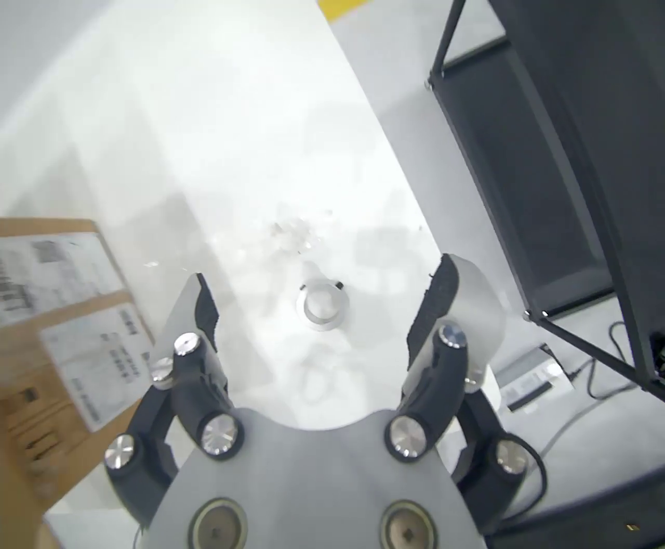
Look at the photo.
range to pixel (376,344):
0.253 m
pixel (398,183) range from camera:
0.225 m
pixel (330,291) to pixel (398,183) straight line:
0.122 m
